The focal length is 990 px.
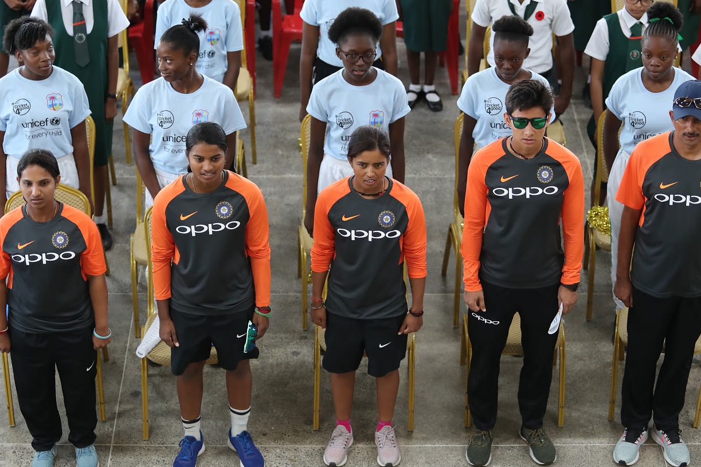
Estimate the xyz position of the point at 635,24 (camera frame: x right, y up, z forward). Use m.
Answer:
(1.52, 1.12, 5.27)

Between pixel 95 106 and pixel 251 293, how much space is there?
2.18 m

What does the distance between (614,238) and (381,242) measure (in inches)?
54.3

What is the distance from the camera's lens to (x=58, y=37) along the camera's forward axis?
5.51 metres

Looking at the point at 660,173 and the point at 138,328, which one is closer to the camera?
the point at 660,173

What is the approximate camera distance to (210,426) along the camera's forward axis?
458 cm

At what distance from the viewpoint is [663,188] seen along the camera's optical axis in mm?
3818

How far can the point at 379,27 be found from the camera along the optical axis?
459cm

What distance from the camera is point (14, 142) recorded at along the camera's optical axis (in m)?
4.83

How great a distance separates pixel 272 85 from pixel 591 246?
3.39 m

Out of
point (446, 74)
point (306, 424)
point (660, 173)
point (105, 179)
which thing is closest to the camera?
point (660, 173)

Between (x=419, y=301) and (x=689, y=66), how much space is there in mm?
4627

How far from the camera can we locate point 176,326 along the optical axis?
4.04m

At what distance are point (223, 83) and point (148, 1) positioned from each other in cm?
189

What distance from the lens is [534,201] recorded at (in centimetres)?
380

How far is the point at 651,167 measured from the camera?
3.83 m

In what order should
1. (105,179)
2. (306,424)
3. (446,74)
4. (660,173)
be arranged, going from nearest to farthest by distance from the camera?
(660,173) → (306,424) → (105,179) → (446,74)

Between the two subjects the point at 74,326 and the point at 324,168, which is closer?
the point at 74,326

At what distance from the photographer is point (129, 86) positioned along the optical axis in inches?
266

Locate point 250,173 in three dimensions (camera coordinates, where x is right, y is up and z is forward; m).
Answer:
(-0.66, 0.39, 6.56)

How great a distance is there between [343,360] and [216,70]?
7.57 feet

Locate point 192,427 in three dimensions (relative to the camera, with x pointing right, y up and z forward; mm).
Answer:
(-684, -838, 4300)
